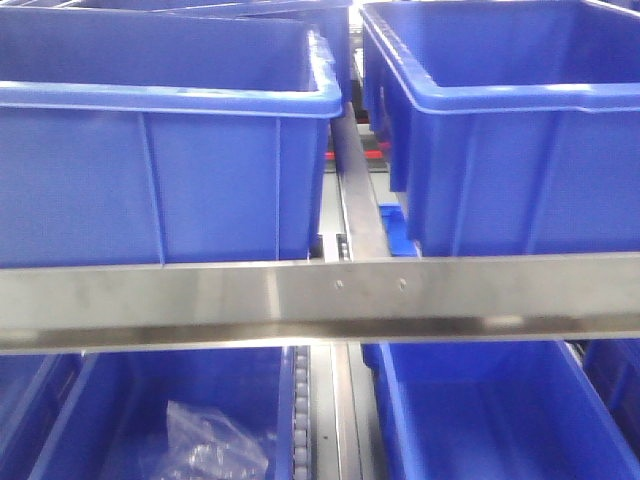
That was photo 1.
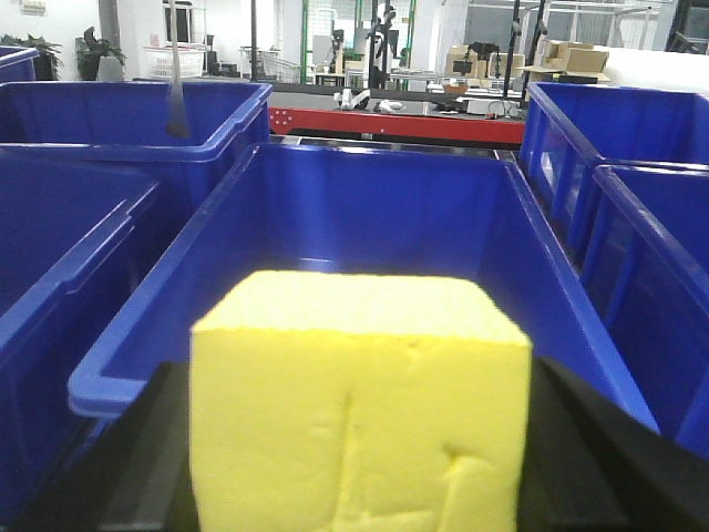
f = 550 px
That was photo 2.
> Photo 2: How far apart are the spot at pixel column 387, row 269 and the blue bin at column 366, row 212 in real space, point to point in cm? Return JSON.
{"value_cm": 9.0}
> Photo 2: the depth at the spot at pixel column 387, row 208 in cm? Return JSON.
{"value_cm": 72.8}
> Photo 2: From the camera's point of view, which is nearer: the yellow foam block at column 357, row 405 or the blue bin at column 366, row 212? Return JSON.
{"value": "yellow foam block"}
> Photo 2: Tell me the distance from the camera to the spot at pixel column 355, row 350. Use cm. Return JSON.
{"value_cm": 7.8}
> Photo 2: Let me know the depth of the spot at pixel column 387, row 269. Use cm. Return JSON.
{"value_cm": 76.5}
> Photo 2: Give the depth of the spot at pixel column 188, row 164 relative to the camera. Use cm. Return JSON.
{"value_cm": 60.9}
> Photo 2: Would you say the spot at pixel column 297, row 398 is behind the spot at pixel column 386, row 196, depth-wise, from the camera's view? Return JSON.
{"value": false}
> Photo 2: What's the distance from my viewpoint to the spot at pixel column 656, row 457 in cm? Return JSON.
{"value_cm": 7.6}
